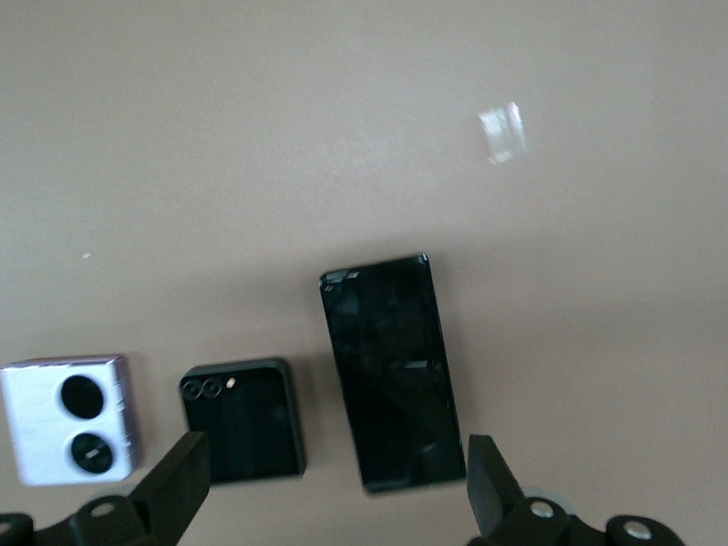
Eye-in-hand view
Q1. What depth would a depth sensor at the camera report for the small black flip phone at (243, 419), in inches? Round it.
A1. Looks like 11 inches.

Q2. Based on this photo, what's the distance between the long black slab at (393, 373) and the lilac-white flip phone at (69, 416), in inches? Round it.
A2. Looks like 9 inches.

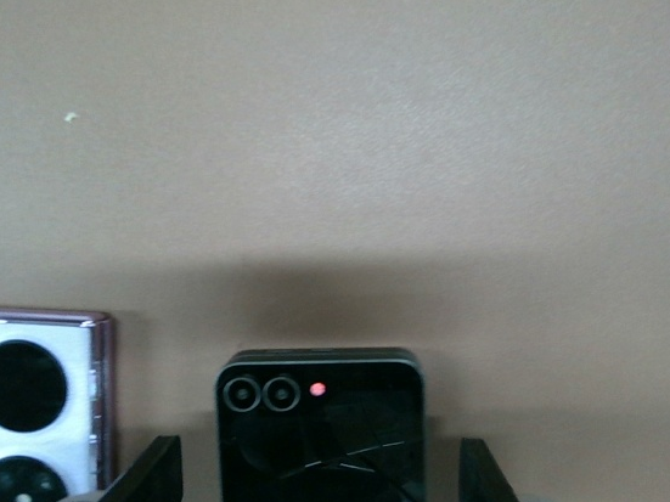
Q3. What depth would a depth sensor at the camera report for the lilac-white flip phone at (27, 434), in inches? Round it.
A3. Looks like 6 inches.

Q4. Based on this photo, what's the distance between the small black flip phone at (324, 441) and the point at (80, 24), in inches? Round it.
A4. Looks like 6 inches.

